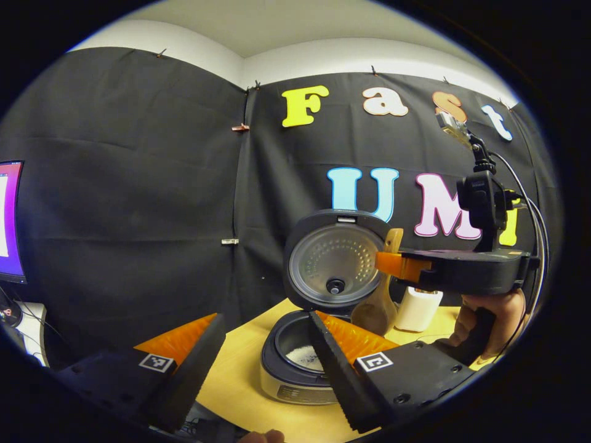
The point at (425,198): how much farther than the point at (300,351)?
A: 36.6cm B: 19.4cm C: 69.1cm
A
Distance of the point at (199,310) from the lens?
A: 159.6cm B: 111.7cm C: 78.2cm D: 228.0cm
C
Guess how far the point at (299,290) is from the lens.
A: 411.4cm B: 41.2cm C: 191.1cm D: 88.8cm
B
Who's closer to the camera, the point at (157,108) or the point at (419,308)?
A: the point at (157,108) B: the point at (419,308)
B
what is distance between the point at (299,290) and the point at (300,351)
A: 17.4cm B: 31.2cm C: 55.8cm D: 99.8cm
A
How far from the camera would you say the point at (324,309) is?
A: 25.9cm B: 39.9cm
B
